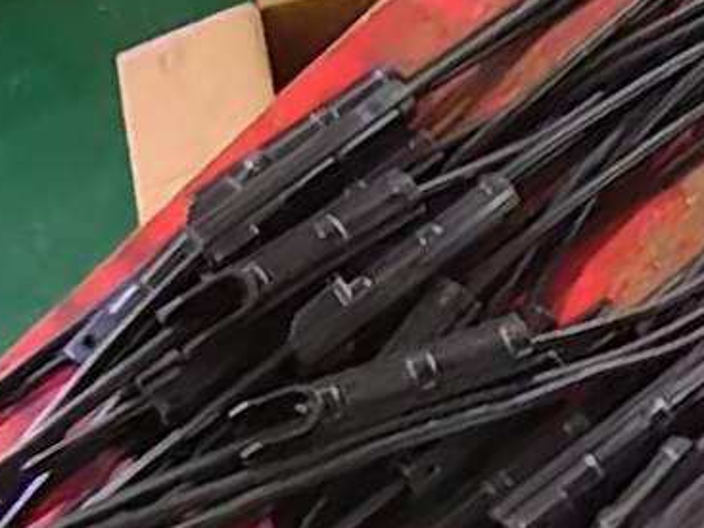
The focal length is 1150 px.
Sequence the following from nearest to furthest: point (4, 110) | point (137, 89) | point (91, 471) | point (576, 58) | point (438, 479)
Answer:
point (438, 479) < point (91, 471) < point (576, 58) < point (137, 89) < point (4, 110)

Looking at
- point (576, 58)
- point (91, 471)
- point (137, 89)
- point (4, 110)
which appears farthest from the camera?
point (4, 110)

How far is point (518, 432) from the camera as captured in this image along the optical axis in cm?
56.9

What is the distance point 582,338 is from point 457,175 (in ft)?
0.385

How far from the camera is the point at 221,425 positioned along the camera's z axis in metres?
0.582

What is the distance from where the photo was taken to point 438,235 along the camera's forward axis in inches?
24.57

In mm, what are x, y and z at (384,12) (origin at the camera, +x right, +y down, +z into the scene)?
(21, -165, 749)

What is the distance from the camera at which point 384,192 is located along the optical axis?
62.4 centimetres

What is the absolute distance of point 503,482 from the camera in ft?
1.837

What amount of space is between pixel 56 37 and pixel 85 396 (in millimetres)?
1216

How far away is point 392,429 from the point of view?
57.2 centimetres

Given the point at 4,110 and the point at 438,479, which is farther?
the point at 4,110

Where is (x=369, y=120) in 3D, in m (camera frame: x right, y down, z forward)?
(0.010, -0.080, 0.639)

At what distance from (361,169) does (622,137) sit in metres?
0.158

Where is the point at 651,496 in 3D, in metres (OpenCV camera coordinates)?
(0.139, 0.108, 0.530)

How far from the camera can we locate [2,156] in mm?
1709

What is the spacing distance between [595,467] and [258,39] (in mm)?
743

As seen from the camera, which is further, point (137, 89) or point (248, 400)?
point (137, 89)

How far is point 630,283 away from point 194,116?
0.663m

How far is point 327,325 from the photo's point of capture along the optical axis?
58.9cm

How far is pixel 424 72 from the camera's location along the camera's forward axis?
0.712 m

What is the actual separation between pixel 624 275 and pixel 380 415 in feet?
0.603
